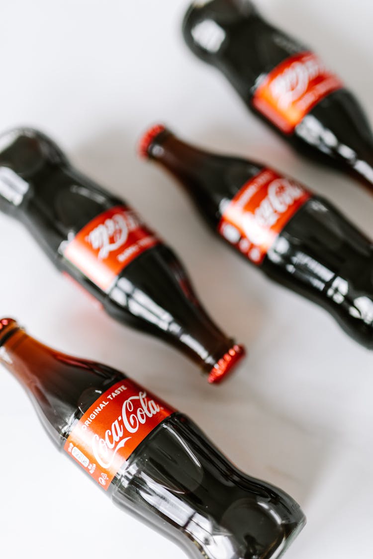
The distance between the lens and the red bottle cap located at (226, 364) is 56.9 centimetres.
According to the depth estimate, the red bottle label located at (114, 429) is 53.0 centimetres from the camera.
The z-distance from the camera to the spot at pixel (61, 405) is 55.0 centimetres.
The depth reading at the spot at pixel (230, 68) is 65.2 centimetres.
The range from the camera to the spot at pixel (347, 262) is 58.2 centimetres.
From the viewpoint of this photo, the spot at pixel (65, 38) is 71.3 centimetres away.
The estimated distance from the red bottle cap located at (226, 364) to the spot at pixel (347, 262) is 9.9 centimetres.
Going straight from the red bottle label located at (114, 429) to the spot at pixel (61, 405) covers 4.0 centimetres.
